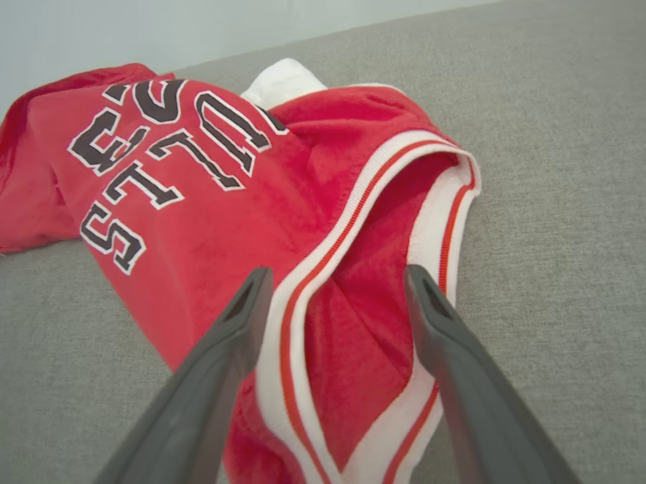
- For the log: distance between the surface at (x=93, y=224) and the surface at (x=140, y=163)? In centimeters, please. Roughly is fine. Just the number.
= 4
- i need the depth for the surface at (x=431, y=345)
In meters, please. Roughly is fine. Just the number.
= 0.08
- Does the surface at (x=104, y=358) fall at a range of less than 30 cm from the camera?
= Yep
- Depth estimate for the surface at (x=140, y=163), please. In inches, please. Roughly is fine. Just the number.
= 7
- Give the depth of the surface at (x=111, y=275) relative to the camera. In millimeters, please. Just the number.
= 174
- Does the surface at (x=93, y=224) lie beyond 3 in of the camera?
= Yep
